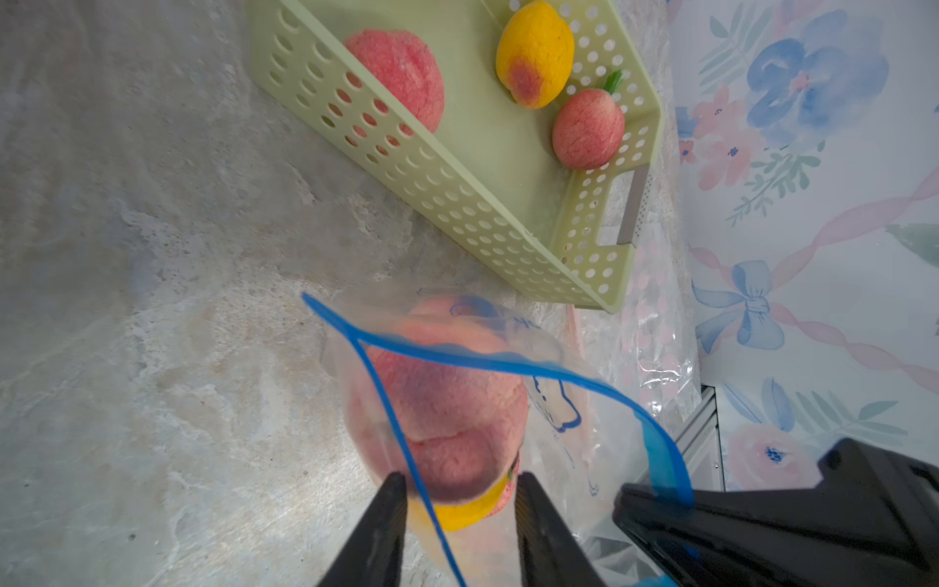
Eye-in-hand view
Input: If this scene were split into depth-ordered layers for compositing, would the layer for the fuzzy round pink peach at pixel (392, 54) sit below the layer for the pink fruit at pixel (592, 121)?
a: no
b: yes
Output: a: no
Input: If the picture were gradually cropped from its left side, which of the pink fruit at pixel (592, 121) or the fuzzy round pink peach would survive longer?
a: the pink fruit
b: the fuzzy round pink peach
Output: a: the pink fruit
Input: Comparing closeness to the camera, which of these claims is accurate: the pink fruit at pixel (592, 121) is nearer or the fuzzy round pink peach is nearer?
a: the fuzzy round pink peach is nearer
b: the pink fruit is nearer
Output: a: the fuzzy round pink peach is nearer
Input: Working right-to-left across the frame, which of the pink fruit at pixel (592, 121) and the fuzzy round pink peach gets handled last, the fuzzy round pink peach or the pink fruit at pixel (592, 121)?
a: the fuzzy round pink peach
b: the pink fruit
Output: a: the fuzzy round pink peach
